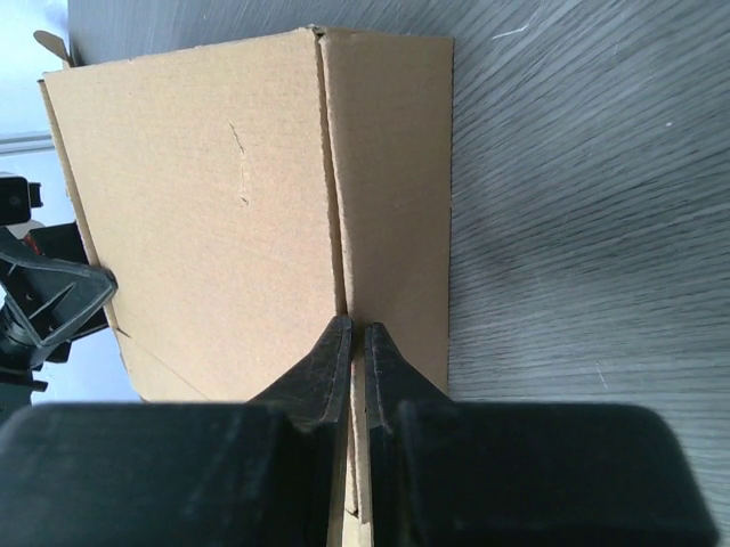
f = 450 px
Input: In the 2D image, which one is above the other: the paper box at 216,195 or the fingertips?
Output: the paper box at 216,195
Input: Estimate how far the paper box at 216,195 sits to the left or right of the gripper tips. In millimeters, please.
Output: 57 mm left
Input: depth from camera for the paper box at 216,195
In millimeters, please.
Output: 175 mm
